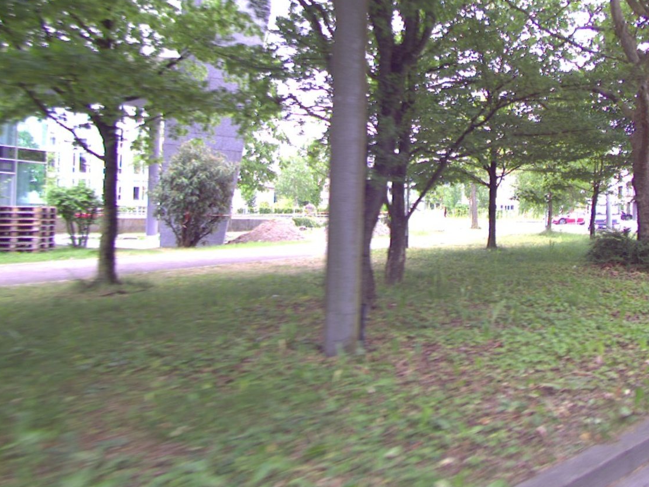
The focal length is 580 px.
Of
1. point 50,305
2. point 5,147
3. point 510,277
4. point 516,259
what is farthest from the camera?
point 5,147

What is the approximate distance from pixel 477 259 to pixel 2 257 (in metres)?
11.0

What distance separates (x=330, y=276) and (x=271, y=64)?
2951 mm

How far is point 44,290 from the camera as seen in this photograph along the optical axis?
9.60 metres

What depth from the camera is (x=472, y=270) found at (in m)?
11.1

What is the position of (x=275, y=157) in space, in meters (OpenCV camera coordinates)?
(-2.71, -4.70, 33.01)

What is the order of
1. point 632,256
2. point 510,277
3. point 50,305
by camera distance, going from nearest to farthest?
point 50,305, point 510,277, point 632,256

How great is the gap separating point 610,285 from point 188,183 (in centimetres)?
1309

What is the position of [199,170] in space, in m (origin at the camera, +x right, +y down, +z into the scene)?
(-3.85, -2.21, 18.54)

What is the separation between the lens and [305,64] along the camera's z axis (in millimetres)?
6363

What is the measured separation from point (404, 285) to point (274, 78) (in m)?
3.89

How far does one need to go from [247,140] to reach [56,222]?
6298 millimetres

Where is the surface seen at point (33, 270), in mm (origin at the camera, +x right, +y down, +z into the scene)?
(-5925, 489, 12696)

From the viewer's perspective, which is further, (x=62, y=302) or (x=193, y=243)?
(x=193, y=243)

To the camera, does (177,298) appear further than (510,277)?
No

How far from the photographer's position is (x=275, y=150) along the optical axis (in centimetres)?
3305

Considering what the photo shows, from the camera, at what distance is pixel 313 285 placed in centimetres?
983

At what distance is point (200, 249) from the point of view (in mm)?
18198

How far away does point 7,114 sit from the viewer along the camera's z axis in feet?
26.9

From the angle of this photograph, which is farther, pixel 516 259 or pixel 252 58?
pixel 516 259

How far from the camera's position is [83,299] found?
779 centimetres

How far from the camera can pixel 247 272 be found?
12202mm

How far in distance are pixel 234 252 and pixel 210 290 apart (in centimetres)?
744
